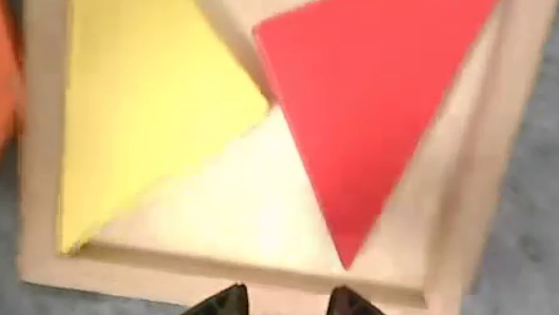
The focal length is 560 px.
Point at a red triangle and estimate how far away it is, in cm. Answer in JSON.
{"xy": [381, 77], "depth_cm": 14.1}
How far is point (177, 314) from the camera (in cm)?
17.0
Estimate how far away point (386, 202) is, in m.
0.16
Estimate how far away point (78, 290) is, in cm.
16.7
